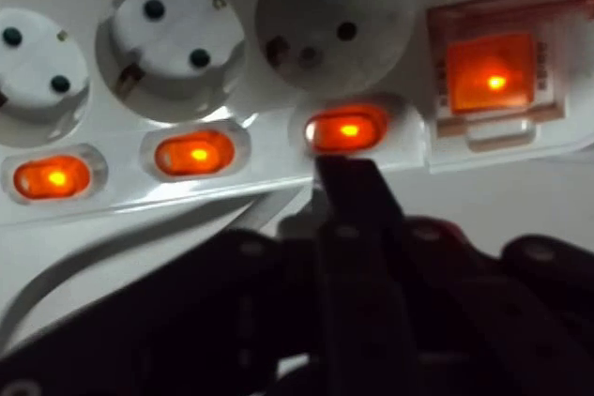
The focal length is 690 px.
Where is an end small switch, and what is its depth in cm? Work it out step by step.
Position in the image: (348, 131)
Edges: (307, 139), (389, 120)
Apparent span = √((389 - 307)² + (139 - 120)²) = 84 px
Physical span ≈ 2.3 cm
Depth = focal length × physical span / apparent span = 690 × 2.3 / 84 = 18.9 cm
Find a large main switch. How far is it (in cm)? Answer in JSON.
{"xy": [492, 72], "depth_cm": 17.8}
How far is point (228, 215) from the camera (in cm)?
25.4
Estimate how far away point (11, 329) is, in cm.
27.4
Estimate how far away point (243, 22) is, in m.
0.177
